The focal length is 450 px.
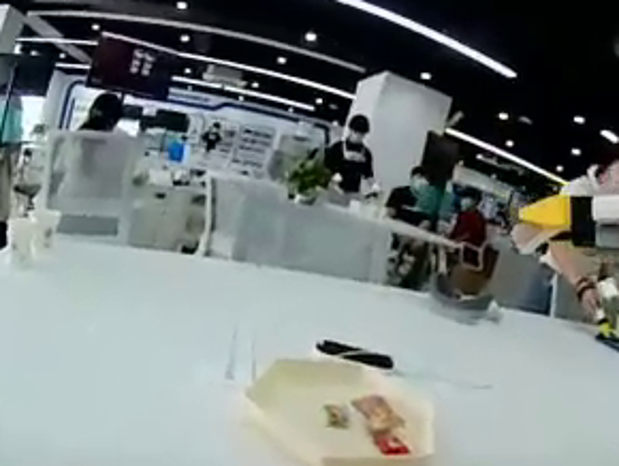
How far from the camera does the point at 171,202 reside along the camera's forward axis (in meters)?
2.663

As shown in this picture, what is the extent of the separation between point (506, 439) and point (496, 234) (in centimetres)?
469.3

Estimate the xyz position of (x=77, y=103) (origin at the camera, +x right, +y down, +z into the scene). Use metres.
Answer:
(-3.480, -2.065, 5.944)

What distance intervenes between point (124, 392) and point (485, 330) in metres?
0.851

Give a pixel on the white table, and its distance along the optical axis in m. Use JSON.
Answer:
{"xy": [26, 387], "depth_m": 0.395}

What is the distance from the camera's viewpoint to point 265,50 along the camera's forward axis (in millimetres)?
6187

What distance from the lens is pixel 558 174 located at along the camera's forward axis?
521.8cm

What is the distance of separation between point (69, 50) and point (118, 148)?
18.393ft

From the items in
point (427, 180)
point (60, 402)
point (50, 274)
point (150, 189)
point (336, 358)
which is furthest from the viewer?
point (427, 180)

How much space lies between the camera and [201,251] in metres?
2.249

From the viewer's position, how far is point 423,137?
5571mm

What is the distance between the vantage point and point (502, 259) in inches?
182.00

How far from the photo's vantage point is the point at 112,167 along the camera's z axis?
1.937 m

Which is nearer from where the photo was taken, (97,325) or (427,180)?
(97,325)

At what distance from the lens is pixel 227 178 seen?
81.52 inches

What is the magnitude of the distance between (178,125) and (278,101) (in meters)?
1.533

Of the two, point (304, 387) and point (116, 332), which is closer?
point (304, 387)

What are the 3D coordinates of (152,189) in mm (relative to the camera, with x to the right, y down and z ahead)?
(-923, -287, 2553)
